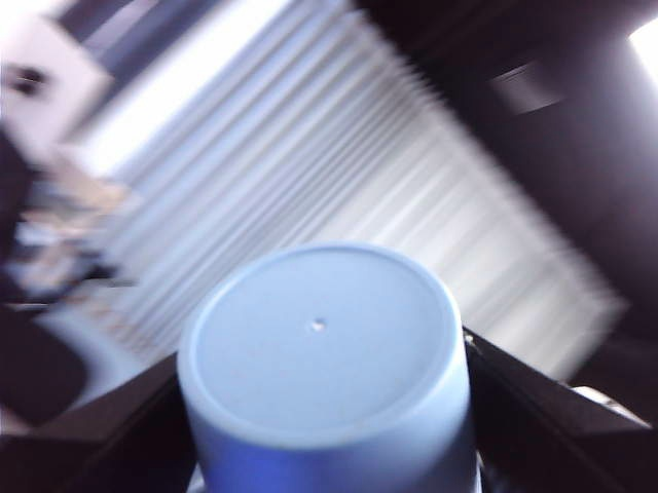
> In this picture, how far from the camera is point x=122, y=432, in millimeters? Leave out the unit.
81
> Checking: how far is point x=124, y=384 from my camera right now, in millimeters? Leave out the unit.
96
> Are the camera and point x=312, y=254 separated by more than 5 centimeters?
yes
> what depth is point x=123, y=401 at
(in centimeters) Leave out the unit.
8.9
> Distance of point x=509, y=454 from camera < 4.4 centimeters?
no
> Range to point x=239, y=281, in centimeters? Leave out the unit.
10.6
